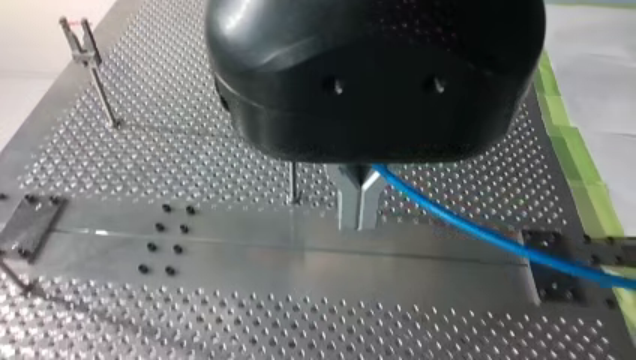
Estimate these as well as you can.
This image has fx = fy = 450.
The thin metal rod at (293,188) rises 3.9 cm from the table.
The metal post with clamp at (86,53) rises 16.1 cm from the table.
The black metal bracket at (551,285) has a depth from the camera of 52.8 cm.
